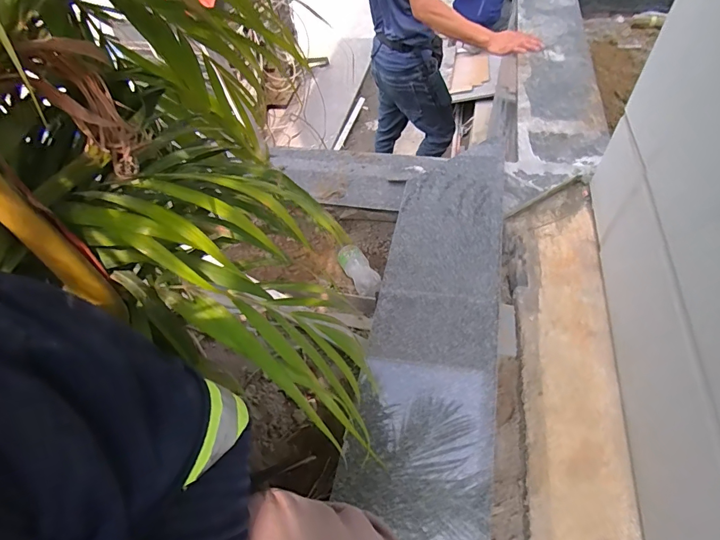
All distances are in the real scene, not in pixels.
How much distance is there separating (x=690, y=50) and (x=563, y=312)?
48.0 cm

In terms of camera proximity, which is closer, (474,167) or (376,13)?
(474,167)

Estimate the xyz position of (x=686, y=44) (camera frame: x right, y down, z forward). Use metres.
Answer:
(0.538, -0.372, 0.671)

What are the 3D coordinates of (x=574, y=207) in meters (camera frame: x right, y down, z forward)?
(0.520, -0.153, 0.987)

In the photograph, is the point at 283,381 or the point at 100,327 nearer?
the point at 100,327

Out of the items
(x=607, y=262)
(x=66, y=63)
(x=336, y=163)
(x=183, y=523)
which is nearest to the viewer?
(x=183, y=523)

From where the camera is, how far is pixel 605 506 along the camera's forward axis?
1.919ft

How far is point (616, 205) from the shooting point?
0.819 m

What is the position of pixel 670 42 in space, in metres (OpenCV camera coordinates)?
(0.527, -0.387, 0.691)

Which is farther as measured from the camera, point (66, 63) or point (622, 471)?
point (622, 471)

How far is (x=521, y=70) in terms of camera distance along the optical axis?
1353 millimetres

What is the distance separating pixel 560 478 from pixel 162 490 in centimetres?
59.9

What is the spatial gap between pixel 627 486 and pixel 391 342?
40.4 cm

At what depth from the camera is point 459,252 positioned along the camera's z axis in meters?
0.798

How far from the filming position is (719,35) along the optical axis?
24.68 inches

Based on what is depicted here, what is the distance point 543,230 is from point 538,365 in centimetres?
34.9

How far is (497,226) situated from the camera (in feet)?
2.729

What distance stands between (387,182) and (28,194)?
2.652 feet

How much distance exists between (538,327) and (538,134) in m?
0.608

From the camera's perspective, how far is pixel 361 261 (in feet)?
3.036

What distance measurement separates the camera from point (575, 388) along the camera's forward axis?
686 mm

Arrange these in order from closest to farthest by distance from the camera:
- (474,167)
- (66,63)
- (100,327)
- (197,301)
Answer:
(100,327)
(66,63)
(197,301)
(474,167)

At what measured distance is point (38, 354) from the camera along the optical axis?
5.59 inches
